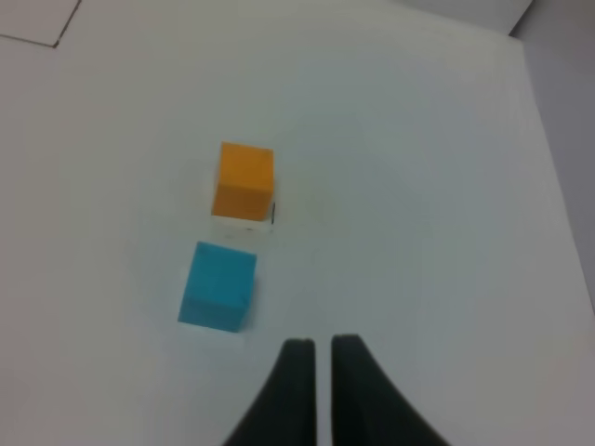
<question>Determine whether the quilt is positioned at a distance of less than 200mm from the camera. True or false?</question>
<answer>No quilt in this image</answer>
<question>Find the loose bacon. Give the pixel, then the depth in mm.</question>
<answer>No loose bacon in this image</answer>
